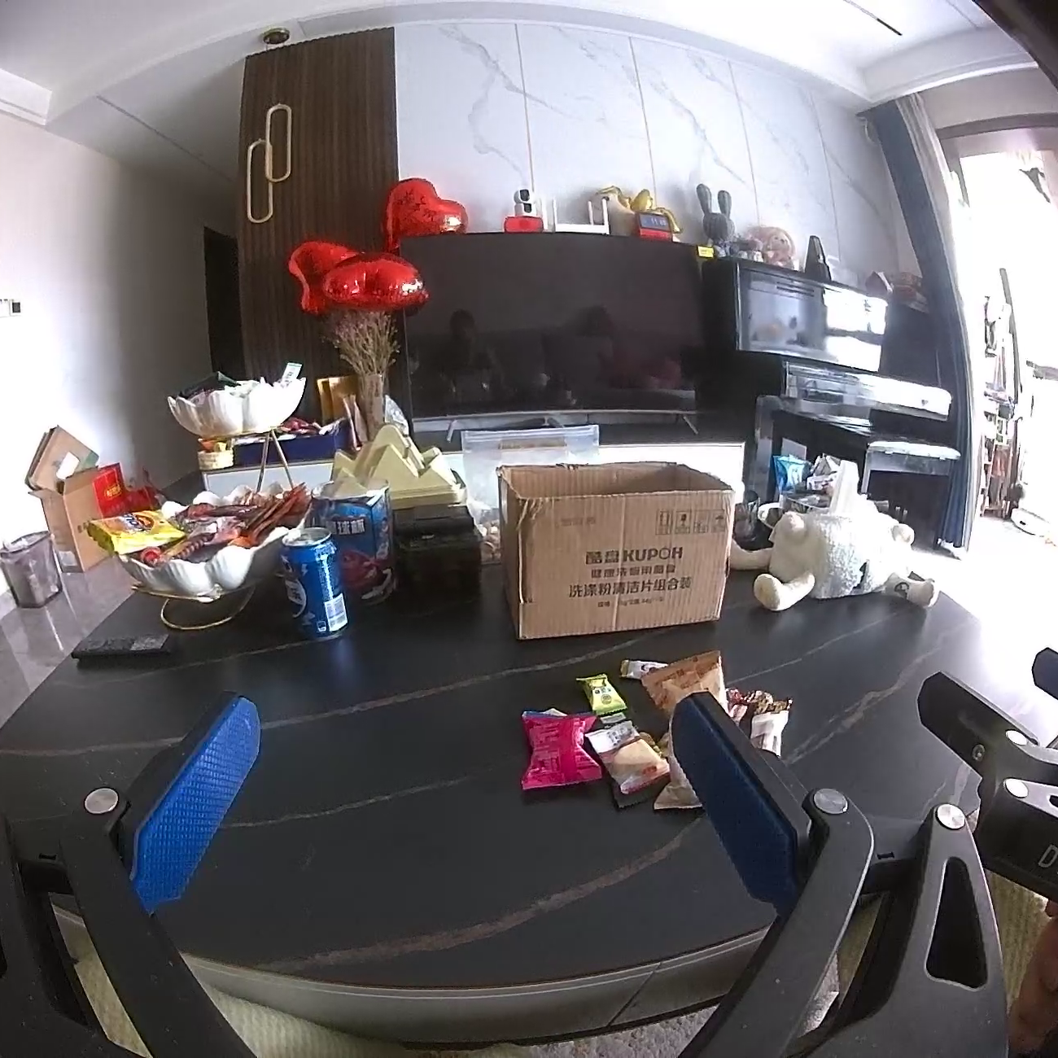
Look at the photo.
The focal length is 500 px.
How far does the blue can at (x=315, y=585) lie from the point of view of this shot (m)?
0.500
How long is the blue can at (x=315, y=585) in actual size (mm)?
119
